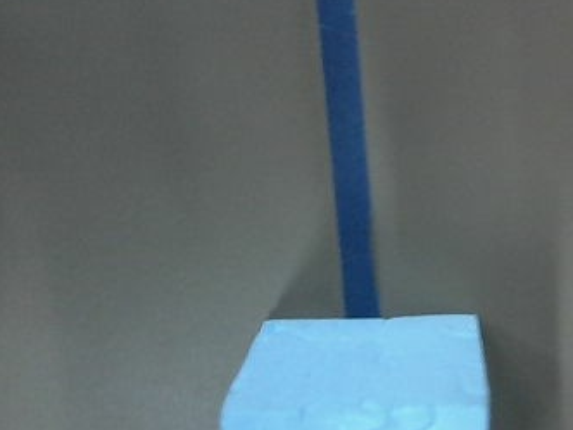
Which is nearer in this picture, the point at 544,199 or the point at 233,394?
the point at 233,394

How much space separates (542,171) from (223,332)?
0.103m

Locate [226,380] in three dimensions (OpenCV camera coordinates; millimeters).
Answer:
(-17, 49, 243)

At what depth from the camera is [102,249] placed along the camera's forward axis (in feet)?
0.790

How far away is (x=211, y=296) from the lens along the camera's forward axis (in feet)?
0.781

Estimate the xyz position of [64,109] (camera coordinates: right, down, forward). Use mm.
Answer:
(-61, -29, 233)

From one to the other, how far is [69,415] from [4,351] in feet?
0.090

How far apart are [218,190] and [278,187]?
17 mm

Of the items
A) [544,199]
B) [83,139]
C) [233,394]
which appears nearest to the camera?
[233,394]

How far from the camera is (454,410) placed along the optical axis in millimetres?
169

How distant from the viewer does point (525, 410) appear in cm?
22.8

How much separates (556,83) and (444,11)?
0.116ft

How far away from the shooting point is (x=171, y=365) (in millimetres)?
245

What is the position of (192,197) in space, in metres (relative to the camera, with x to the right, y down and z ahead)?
(-0.026, -0.005, 0.232)

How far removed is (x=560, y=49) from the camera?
0.668ft

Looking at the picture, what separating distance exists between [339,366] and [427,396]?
29 millimetres

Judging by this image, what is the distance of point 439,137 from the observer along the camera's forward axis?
0.704 ft

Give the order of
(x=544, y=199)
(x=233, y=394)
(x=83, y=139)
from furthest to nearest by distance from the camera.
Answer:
(x=83, y=139), (x=544, y=199), (x=233, y=394)

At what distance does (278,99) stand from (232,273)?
52 millimetres

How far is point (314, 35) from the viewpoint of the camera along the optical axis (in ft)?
0.706

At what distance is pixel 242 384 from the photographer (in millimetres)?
193

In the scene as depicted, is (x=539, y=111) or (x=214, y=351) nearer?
(x=539, y=111)

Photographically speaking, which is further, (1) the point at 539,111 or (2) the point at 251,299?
(2) the point at 251,299
